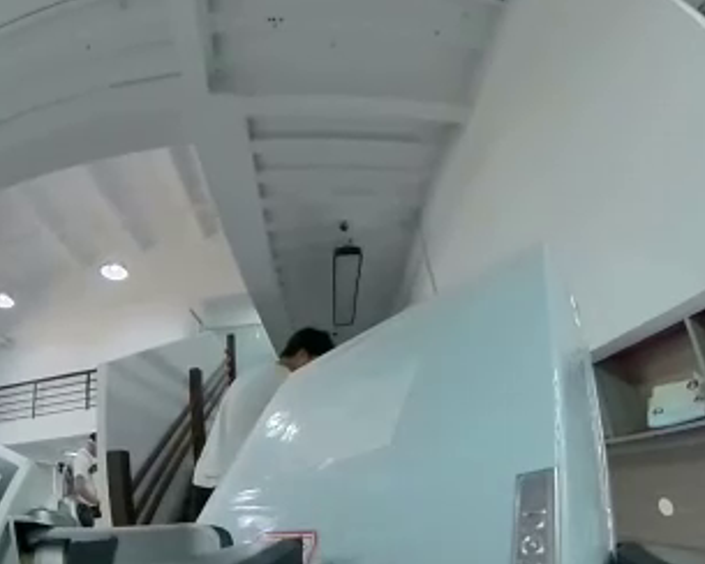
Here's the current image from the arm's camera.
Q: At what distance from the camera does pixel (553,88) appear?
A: Looks like 1.085 m.
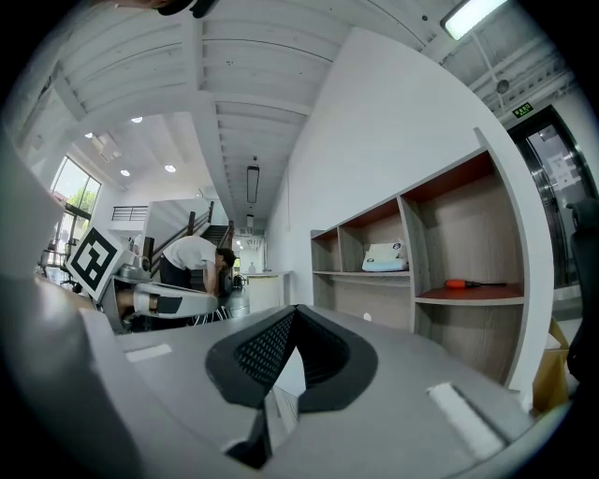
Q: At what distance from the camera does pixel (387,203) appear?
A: Looks like 0.385 m.
